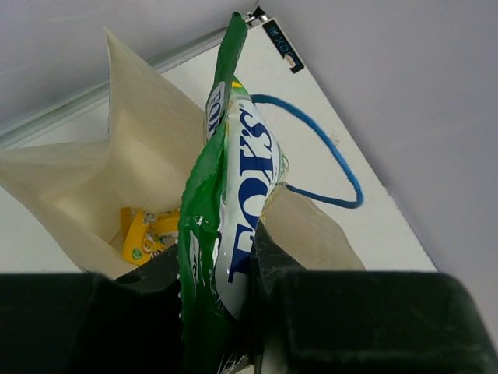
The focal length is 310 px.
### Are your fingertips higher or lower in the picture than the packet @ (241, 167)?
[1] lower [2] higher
[1] lower

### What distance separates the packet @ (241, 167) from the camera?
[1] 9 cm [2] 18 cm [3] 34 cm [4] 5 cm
[1] 9 cm

